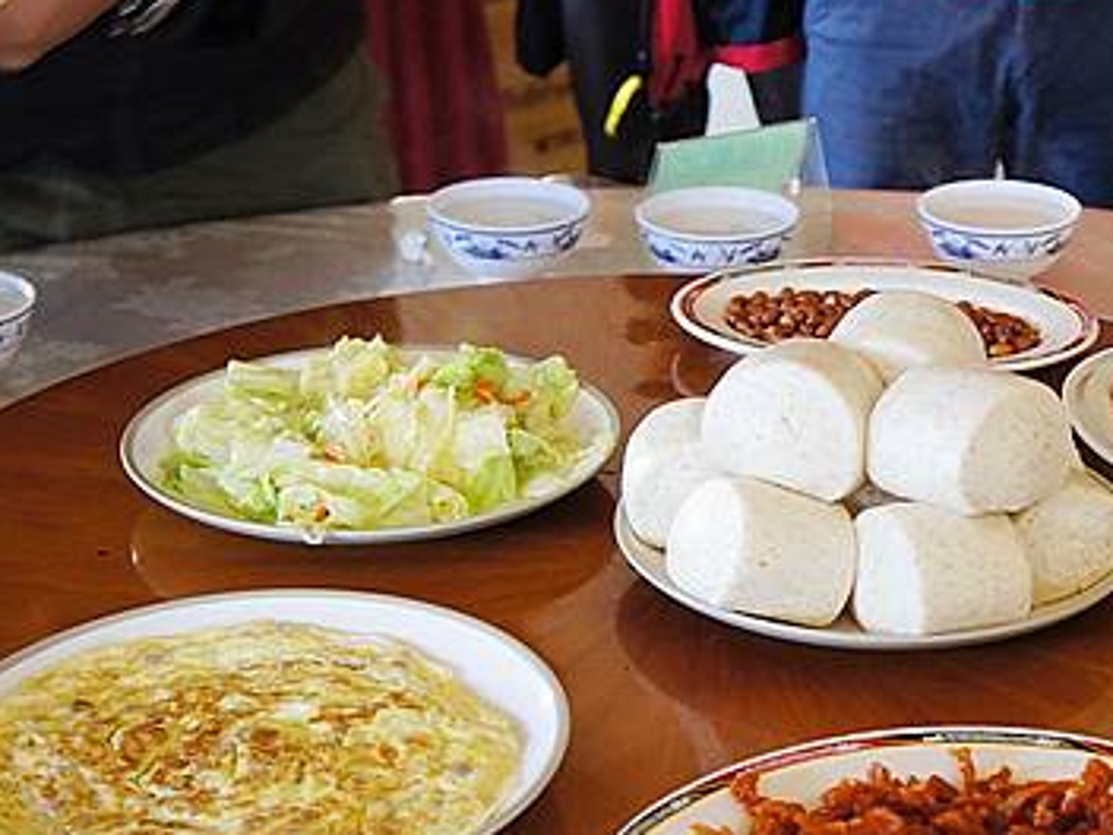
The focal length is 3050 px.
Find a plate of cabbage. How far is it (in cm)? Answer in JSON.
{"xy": [368, 441], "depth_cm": 141.7}
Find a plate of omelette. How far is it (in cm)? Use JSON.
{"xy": [235, 751], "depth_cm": 119.3}
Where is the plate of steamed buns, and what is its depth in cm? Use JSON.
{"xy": [871, 498], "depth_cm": 131.7}
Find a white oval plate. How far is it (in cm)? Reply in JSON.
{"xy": [229, 608], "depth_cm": 128.8}
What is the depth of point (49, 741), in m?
1.20
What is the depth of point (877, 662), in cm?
128.8
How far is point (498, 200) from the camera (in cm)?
179.3
